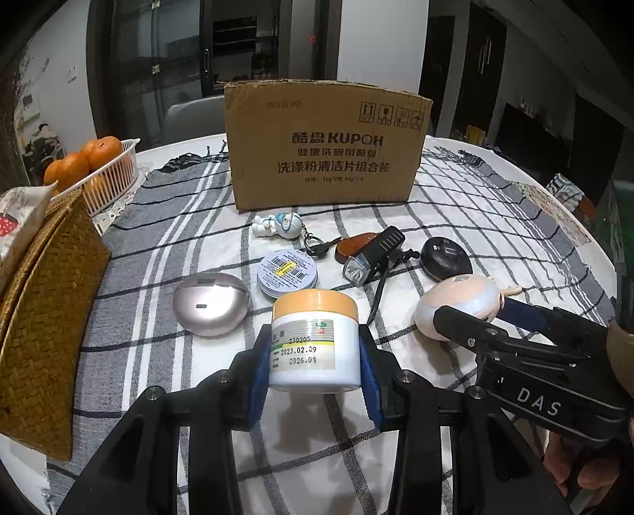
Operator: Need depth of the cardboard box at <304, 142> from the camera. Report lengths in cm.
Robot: 23.1 centimetres.
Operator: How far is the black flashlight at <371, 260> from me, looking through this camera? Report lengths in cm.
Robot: 19.9 centimetres.
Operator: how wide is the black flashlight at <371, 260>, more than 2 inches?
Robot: No.
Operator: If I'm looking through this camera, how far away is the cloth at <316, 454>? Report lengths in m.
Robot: 0.117 metres.
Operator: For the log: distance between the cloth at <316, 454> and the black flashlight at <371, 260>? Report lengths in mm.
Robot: 153 millimetres.
